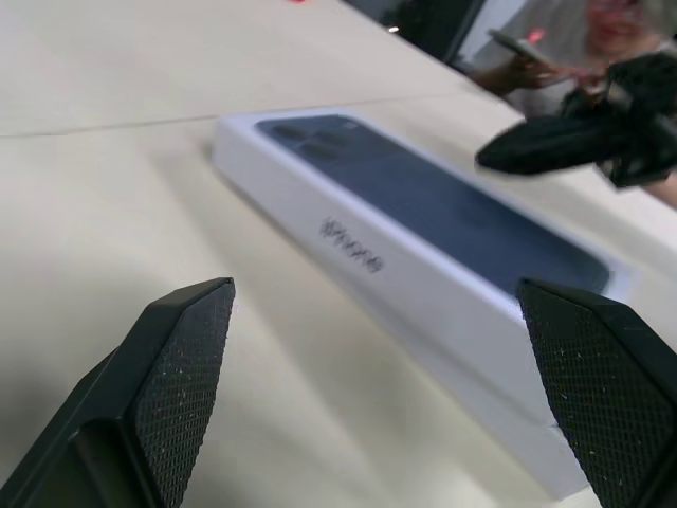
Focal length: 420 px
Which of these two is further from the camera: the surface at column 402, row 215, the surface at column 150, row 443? the surface at column 402, row 215
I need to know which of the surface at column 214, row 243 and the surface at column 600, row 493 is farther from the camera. the surface at column 214, row 243
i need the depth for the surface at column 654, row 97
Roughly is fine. approximately 188 millimetres
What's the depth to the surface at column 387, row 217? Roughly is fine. approximately 160 millimetres
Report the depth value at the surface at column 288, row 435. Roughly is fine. approximately 127 millimetres
